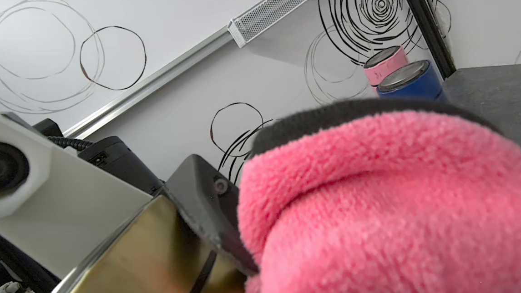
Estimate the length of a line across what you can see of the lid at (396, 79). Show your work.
Physical size ≈ 5.9 cm
Endpoints: (378, 90), (428, 62)
Size in pixels = √((428 − 378)² + (90 − 62)²) = 57 px
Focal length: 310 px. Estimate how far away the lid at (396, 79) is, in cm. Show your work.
Distance = focal length × physical size / size in pixels = 310 × 5.9 / 57 = 32.1 cm
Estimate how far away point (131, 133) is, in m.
0.632
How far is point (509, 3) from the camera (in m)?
0.656
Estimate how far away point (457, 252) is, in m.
0.054
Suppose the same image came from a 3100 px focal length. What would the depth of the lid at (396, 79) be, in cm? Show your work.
Distance = focal length × physical size / size in pixels = 3100 × 5.9 / 57 = 320.9 cm
